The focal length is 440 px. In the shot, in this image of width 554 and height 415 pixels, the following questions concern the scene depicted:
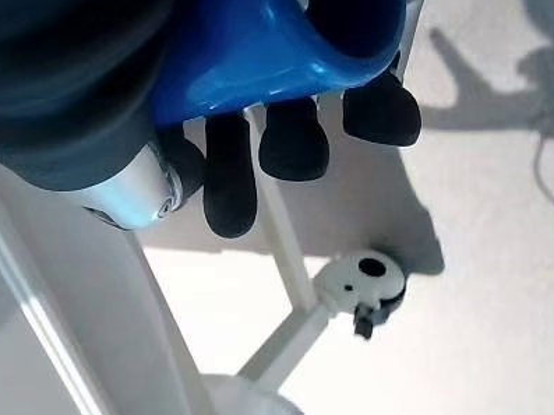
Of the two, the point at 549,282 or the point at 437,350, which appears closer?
the point at 549,282

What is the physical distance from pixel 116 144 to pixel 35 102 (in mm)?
22

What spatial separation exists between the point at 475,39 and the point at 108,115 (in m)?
0.58

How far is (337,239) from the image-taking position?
747 millimetres

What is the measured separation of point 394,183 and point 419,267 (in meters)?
0.14

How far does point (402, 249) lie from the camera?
70.2 cm

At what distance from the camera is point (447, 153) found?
61.4 cm

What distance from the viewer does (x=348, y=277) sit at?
71.5cm

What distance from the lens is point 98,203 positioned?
94mm

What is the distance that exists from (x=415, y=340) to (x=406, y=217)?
8.67 inches

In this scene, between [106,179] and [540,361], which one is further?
[540,361]

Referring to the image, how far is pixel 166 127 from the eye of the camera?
0.12m

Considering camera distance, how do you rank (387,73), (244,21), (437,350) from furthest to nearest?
(437,350) > (387,73) > (244,21)

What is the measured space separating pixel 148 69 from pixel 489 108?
23.05 inches

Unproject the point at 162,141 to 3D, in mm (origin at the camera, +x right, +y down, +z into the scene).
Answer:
(-31, -18, 118)

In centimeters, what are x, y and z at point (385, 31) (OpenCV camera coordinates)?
(1.9, -3.2, 8.0)

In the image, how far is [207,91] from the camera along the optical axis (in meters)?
0.09

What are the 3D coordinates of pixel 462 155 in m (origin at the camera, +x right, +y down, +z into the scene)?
(0.244, -0.069, 0.607)

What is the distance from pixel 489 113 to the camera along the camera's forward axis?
1.884 ft

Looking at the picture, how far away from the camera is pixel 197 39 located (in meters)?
0.08

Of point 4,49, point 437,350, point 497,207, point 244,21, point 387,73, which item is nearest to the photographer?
point 4,49

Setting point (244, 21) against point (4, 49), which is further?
point (244, 21)

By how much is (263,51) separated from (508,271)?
65.4cm
